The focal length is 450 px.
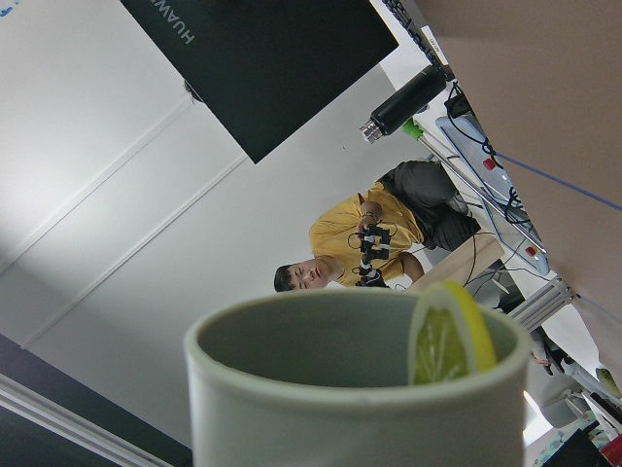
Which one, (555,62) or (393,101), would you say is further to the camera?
(393,101)

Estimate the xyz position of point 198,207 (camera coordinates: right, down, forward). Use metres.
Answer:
(-0.683, -0.147, 2.723)

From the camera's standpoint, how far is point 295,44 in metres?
0.740

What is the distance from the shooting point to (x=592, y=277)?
0.851 metres

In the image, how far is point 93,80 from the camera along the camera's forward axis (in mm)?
2388

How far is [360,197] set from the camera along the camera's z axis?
221.5 centimetres

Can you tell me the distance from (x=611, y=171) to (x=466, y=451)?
0.588 metres

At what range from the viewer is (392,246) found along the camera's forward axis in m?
2.195

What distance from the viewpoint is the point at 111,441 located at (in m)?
0.837

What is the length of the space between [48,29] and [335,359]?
273.1 centimetres

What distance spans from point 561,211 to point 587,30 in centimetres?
40.6

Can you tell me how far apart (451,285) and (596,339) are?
3.998 ft

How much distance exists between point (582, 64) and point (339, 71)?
1.259 feet

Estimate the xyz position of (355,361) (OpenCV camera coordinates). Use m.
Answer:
(0.015, 0.044, 0.153)

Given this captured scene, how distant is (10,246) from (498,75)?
281.0cm

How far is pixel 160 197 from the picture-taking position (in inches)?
104.54

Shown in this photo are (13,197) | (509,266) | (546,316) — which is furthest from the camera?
(13,197)

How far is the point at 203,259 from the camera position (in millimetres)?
2842

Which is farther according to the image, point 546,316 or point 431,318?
point 546,316

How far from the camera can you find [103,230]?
104.33 inches

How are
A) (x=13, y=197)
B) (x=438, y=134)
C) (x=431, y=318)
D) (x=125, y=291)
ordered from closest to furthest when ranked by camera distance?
(x=431, y=318), (x=438, y=134), (x=13, y=197), (x=125, y=291)

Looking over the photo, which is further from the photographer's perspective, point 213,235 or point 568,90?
point 213,235

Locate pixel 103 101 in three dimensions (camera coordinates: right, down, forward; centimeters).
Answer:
(-112.7, -70.6, 242.9)
